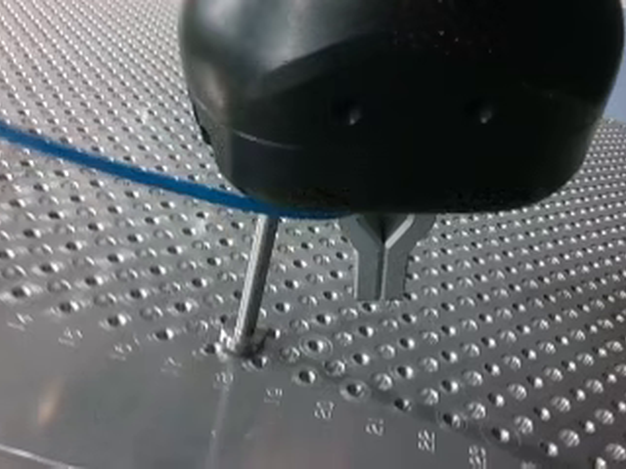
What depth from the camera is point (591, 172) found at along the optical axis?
1.820ft

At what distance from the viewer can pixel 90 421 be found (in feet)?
0.645

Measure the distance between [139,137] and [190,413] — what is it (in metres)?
0.239

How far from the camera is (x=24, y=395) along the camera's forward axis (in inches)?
7.87

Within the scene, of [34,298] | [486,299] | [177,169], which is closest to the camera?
[34,298]

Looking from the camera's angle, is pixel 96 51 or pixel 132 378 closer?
pixel 132 378

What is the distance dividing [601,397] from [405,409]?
99 millimetres

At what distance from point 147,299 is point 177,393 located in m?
0.056

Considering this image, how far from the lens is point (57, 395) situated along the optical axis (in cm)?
20.3

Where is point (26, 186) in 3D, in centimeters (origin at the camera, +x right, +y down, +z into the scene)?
(-14.8, -2.5, 31.5)

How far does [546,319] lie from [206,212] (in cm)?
19.4

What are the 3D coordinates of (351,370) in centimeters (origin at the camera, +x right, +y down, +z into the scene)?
(1.6, 5.7, 24.6)

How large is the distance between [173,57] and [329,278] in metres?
0.348

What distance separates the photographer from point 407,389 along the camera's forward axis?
0.799 ft

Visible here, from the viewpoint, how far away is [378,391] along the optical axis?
9.42 inches

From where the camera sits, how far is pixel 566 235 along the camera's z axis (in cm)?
41.6

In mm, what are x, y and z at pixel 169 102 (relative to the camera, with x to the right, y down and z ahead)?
(-110, -101, 465)

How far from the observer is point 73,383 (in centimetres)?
20.8

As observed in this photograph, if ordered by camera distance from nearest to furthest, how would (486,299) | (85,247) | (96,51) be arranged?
(85,247)
(486,299)
(96,51)

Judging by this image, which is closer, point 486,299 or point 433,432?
point 433,432

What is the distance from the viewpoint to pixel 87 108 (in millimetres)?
419

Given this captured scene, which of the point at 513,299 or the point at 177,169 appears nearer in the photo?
the point at 513,299

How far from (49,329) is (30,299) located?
20 millimetres
